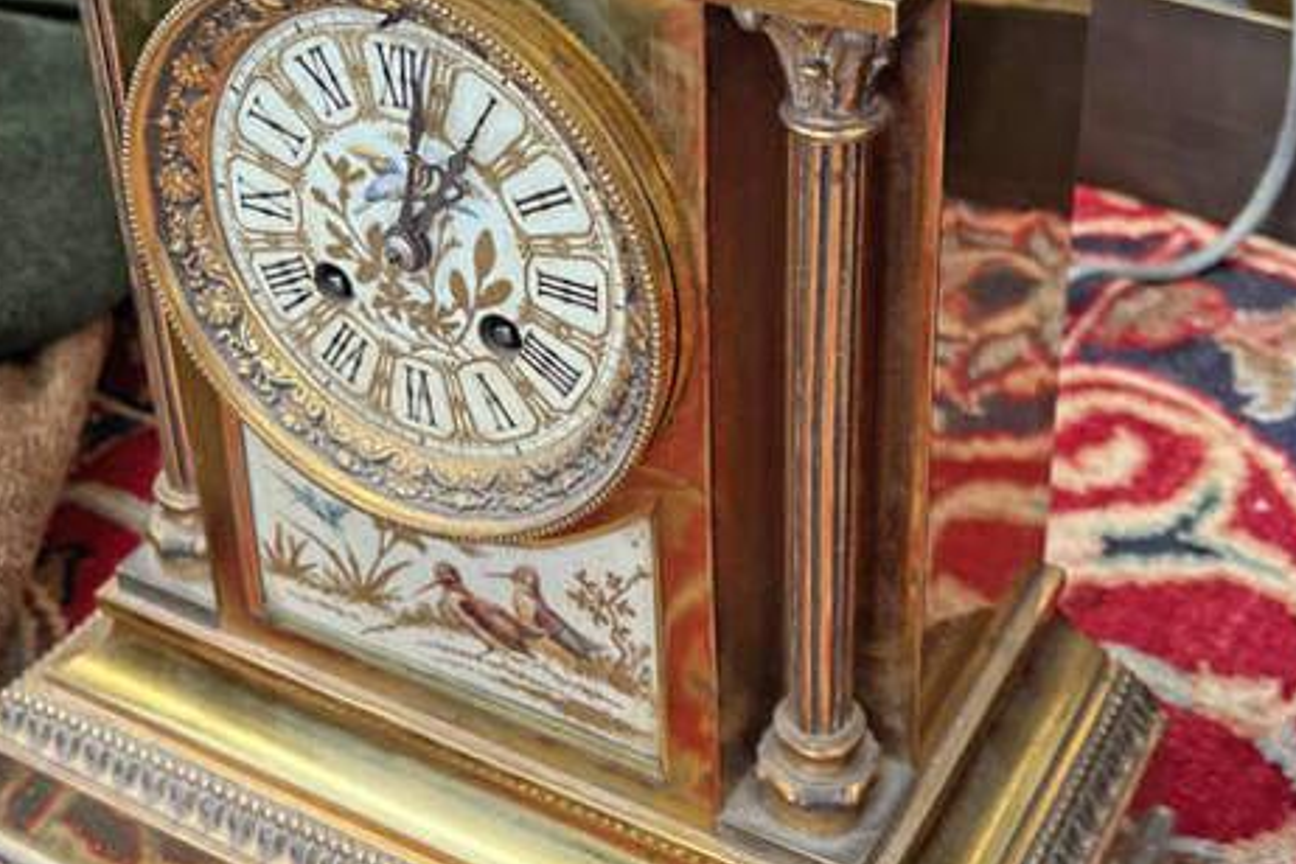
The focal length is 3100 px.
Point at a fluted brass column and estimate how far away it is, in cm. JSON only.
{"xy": [820, 416], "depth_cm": 59.7}
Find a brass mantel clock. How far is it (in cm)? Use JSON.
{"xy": [596, 194], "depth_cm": 59.0}
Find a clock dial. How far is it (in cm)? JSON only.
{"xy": [405, 234], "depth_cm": 62.0}
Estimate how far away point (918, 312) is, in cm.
60.2
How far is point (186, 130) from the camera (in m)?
0.644
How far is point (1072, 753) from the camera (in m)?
0.704
